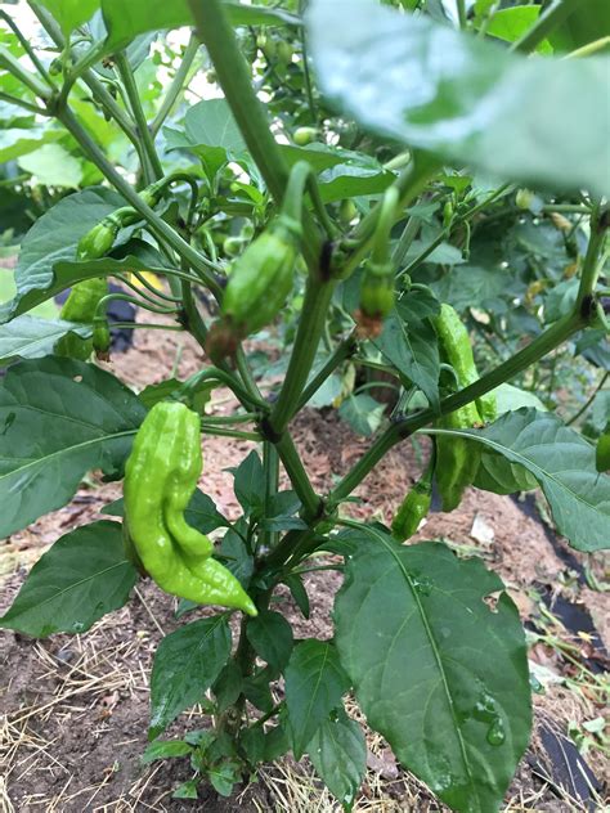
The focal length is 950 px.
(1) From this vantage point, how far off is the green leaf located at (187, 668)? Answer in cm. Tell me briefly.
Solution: About 35.1 cm from the camera.
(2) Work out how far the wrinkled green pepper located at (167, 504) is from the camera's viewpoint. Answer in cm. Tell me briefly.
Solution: It's about 30.2 cm away.
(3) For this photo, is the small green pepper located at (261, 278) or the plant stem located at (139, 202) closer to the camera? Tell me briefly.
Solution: The closer one is the small green pepper.
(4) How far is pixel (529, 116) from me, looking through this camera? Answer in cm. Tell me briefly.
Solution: Maybe 18.9 cm.
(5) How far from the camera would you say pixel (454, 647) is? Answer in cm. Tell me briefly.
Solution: Pixel (454, 647) sits about 30.6 cm away.
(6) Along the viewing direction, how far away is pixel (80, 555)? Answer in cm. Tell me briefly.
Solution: It's roughly 36.5 cm from the lens.
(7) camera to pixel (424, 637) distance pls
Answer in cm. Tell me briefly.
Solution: Around 30.8 cm.
